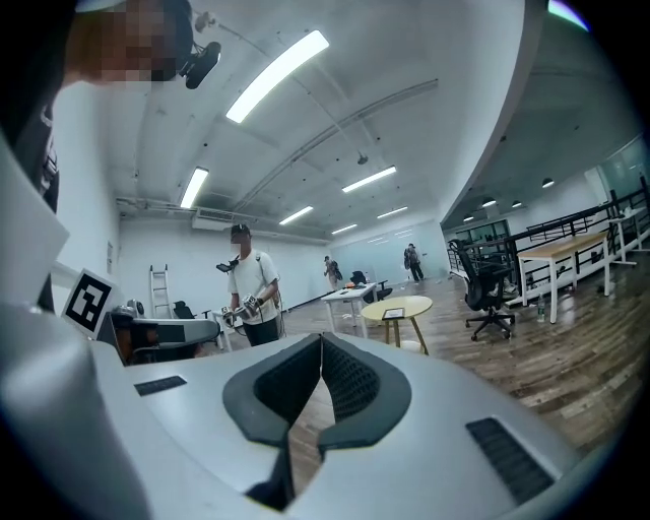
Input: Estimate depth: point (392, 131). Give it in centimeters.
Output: 260.0 centimeters, roughly.
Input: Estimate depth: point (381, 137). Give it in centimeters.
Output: 278.0 centimeters, roughly.
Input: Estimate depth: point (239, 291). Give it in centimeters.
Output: 135.0 centimeters, roughly.
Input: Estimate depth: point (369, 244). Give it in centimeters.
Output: 663.1 centimeters, roughly.
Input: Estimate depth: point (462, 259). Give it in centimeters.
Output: 155.9 centimeters, roughly.
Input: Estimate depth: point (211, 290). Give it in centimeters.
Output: 363.0 centimeters, roughly.
